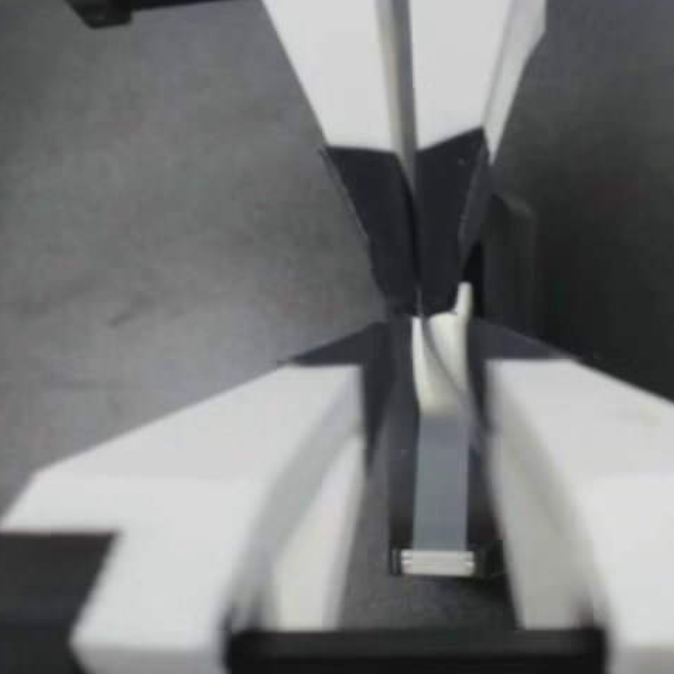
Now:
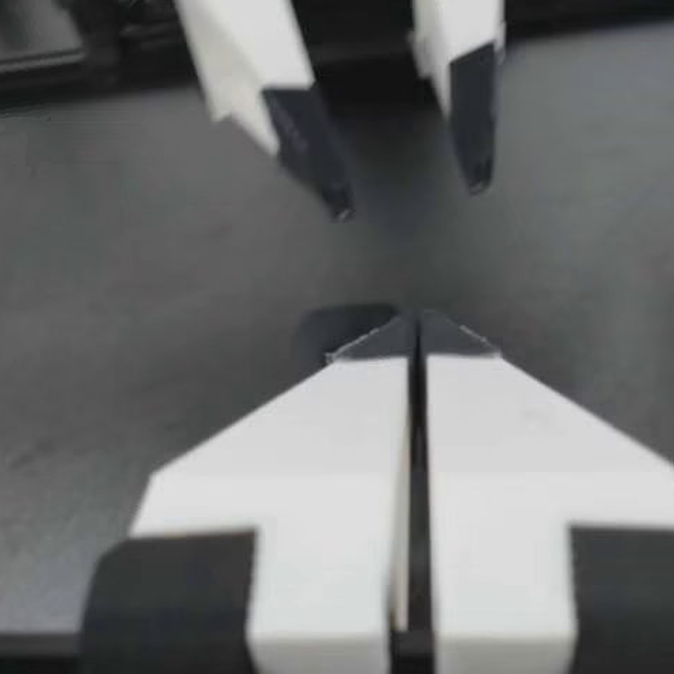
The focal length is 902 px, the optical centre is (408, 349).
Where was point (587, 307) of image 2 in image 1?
out of view
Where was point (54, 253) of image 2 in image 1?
[132, 67]
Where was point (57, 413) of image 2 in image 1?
[149, 265]
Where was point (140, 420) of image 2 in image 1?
[232, 278]
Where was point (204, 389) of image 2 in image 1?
[295, 245]
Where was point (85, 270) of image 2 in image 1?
[166, 90]
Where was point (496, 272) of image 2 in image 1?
[623, 108]
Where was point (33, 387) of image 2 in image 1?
[124, 234]
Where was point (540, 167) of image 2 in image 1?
out of view
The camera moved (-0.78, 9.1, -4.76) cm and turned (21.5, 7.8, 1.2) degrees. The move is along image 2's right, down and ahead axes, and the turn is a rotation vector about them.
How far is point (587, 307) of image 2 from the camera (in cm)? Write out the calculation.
Same point in image 1: out of view, so can't triangulate
Depth by eye ≈ 46.2 cm
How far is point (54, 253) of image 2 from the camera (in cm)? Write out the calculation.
Same point in image 1: (132, 67)
Lens distortion: small
Without the rotation = (132, 67) rotated by (-21.5, -7.8, -1.2) degrees = (3, 417)
Shift in y = 417 - 253 = 164 px
Pixels from centre = 417 - 349 = 68 px
Depth = (focal length · move down - pixels from centre · move ahead) / shift = (902 · 9.1 - 68 · (-4.76)) / 164 = (8208.2 - (-323.68)) / 164 = 8531.88 / 164 = 52.0 cm
